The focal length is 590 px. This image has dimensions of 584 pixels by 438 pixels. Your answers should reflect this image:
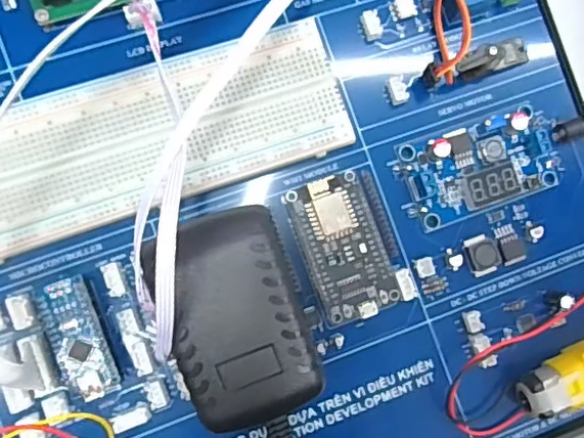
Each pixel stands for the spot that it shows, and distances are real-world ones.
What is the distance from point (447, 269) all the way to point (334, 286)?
0.173ft

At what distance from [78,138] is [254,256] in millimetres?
88

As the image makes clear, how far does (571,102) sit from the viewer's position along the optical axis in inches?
10.20

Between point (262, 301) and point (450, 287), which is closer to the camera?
point (262, 301)

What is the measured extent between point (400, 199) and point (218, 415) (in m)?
0.115

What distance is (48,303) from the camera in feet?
0.774

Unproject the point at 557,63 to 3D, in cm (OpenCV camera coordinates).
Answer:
(12.2, -7.1, 26.1)

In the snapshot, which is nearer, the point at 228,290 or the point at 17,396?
the point at 228,290

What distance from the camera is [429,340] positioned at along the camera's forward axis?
0.251m

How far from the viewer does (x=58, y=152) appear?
246 millimetres

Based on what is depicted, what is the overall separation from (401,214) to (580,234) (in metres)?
0.083

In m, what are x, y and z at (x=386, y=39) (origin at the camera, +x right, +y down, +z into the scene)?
(0.042, -0.080, 0.261)

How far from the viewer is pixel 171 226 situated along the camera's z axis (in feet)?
0.640

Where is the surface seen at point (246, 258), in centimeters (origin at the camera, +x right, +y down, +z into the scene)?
(-1.6, 1.4, 21.7)

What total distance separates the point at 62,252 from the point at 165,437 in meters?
0.085

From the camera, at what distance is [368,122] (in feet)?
0.849

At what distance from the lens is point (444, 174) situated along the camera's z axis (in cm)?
25.5

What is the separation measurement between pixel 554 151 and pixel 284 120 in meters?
0.122

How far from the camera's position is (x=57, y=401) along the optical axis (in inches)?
9.56

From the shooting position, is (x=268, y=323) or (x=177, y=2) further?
(x=177, y=2)

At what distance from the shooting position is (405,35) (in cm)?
26.1
